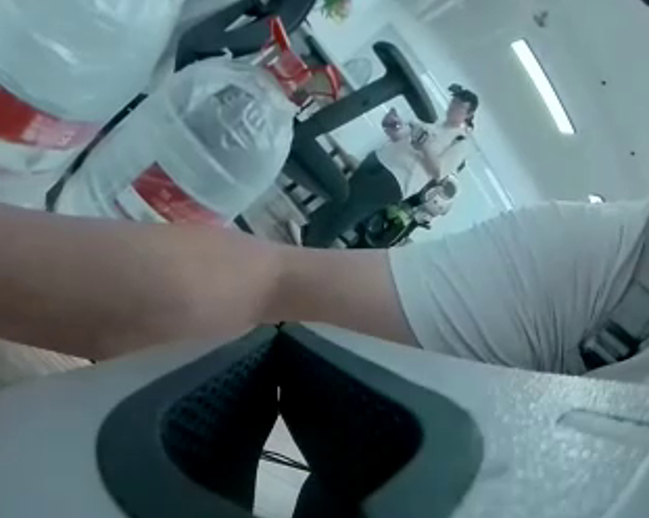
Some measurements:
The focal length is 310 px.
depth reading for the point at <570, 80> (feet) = 8
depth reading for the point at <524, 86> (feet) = 10
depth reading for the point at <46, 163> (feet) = 1
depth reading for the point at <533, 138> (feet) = 12
